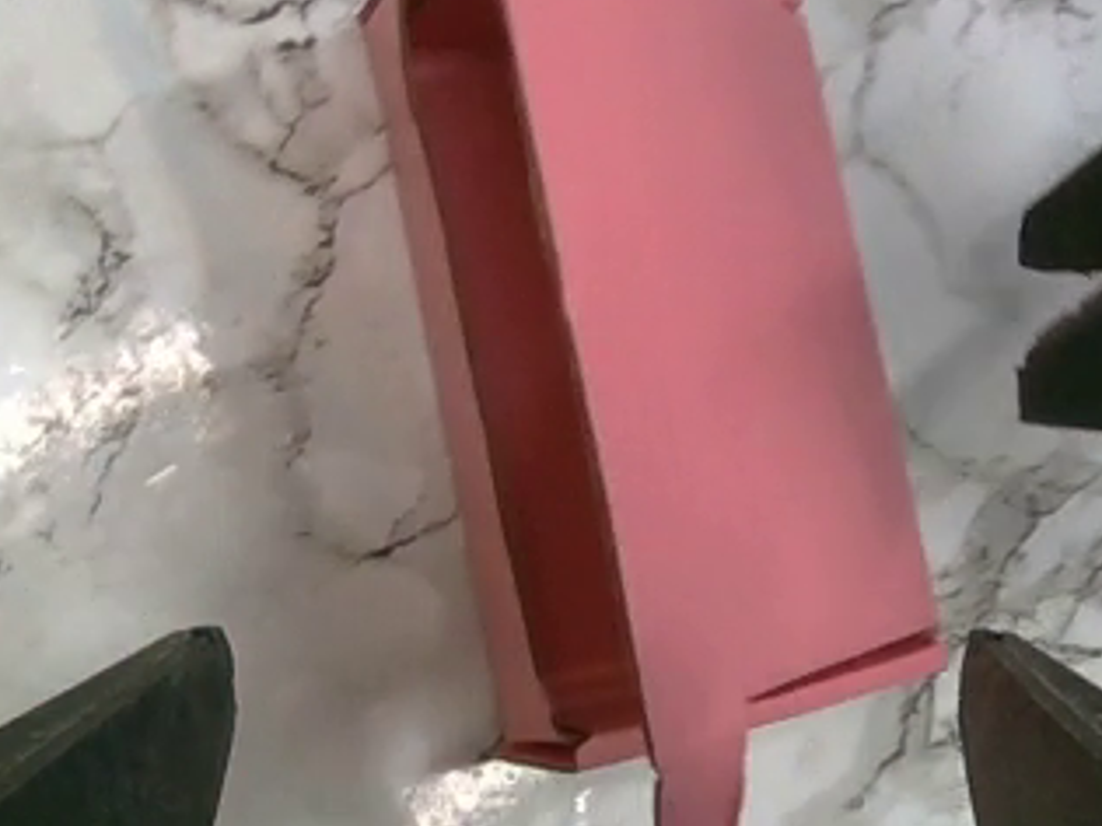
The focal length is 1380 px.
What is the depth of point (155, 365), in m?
0.205
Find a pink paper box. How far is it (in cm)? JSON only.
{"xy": [683, 491], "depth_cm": 17.7}
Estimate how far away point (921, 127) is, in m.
0.306
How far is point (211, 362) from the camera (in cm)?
21.0
